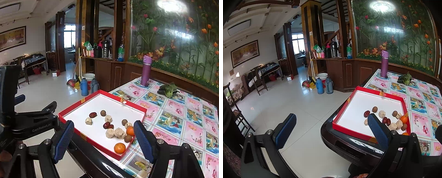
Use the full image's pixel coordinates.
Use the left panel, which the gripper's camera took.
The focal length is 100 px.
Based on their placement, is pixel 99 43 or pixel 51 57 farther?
pixel 51 57

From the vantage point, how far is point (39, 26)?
3.101 meters

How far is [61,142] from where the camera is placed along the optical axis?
0.240ft

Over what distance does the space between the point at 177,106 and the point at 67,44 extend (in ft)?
18.095

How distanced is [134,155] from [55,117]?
241 millimetres

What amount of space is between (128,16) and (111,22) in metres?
3.728

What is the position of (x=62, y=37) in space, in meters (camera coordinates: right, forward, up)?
(-1.704, 3.018, 1.942)

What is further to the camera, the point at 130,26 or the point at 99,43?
the point at 99,43

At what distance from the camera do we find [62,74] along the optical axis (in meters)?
3.210

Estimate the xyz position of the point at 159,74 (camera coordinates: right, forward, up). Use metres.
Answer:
(0.750, 1.337, 0.220)

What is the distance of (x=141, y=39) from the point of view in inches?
56.01

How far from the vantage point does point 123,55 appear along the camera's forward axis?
1633 mm

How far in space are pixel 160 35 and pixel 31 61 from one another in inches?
147.48

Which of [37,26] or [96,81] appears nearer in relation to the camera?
[96,81]

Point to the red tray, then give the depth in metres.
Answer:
[76, 107], 0.392 metres

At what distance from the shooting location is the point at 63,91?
82.35 inches

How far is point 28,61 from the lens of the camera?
245.4 cm

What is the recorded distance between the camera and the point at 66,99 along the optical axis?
178.1 centimetres
